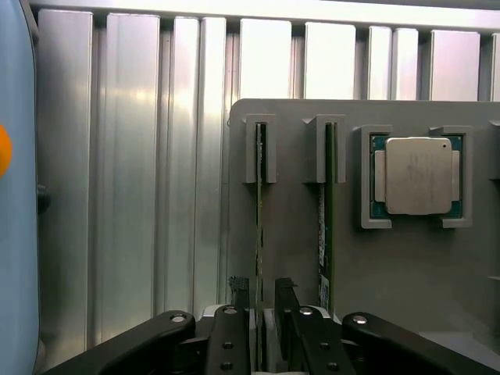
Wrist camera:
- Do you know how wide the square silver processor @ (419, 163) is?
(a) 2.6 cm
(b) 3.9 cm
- b
